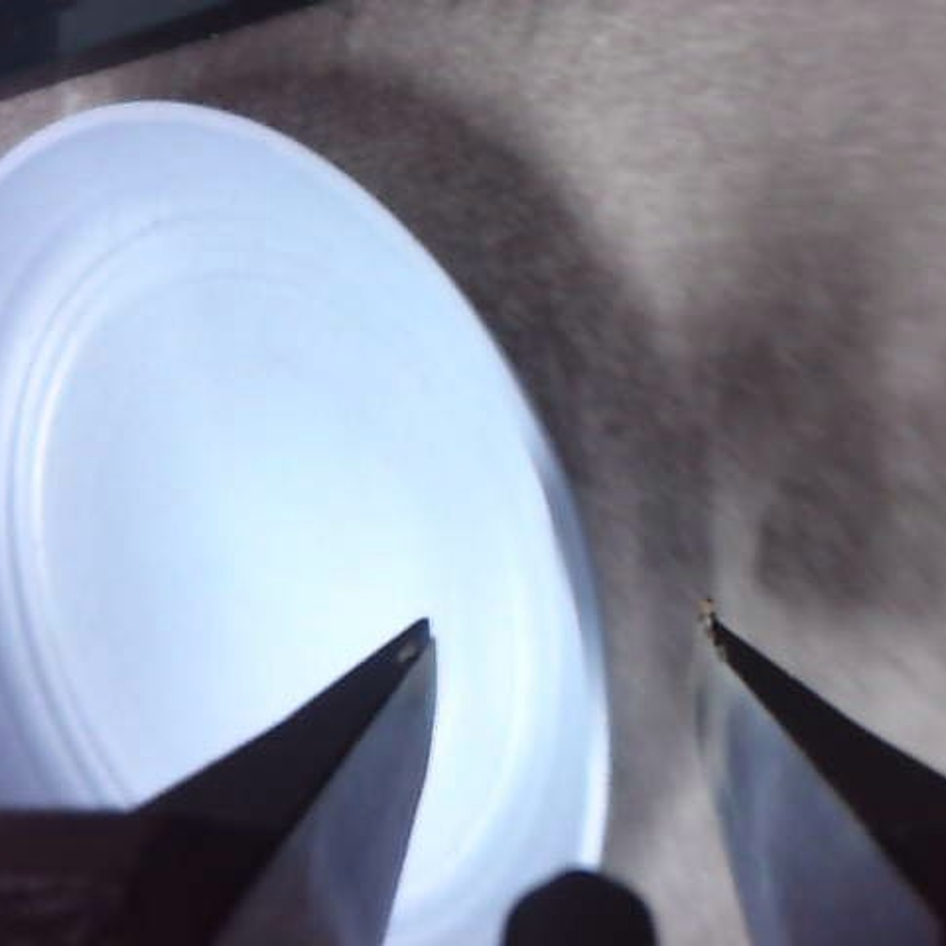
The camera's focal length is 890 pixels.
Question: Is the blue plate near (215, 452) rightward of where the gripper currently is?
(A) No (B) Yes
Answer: A

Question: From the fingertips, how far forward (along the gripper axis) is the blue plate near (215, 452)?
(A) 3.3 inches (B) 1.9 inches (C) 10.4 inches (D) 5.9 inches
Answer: A

